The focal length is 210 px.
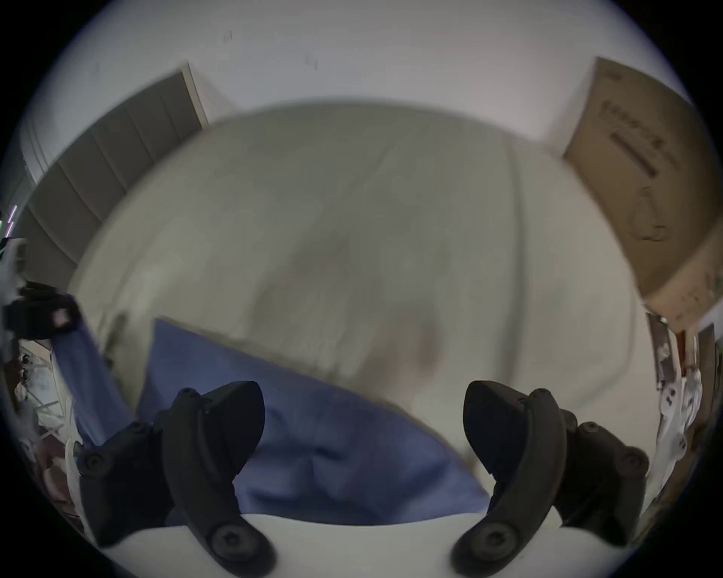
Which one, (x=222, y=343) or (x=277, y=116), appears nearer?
(x=222, y=343)

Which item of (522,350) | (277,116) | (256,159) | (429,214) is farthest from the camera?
(277,116)

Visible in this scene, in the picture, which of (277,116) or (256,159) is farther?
(277,116)

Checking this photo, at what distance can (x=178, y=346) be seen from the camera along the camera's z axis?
13.8 centimetres

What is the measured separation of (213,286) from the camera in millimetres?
167

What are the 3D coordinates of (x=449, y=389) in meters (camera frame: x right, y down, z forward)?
(0.059, 0.067, 0.126)

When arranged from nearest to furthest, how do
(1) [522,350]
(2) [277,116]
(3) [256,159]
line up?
1. (1) [522,350]
2. (3) [256,159]
3. (2) [277,116]

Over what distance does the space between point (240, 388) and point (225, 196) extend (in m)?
0.252

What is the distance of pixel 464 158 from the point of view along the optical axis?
0.895ft

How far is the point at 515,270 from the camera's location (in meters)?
0.172

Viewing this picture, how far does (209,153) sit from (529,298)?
0.585m

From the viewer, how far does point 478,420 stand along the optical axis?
96 mm

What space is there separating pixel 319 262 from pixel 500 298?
0.518 ft

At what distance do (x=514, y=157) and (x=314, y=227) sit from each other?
0.425 meters

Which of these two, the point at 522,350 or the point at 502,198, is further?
the point at 502,198

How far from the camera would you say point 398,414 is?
11.9cm

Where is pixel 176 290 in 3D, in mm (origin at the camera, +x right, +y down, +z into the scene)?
(-188, 1, 165)

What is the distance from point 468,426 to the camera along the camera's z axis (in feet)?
0.337

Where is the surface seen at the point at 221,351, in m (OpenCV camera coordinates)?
(-0.106, 0.047, 0.136)

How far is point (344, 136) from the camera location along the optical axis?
0.302 metres

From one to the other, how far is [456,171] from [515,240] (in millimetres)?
130

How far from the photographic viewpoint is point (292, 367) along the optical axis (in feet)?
0.443

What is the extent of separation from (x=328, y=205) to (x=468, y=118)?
0.536 m
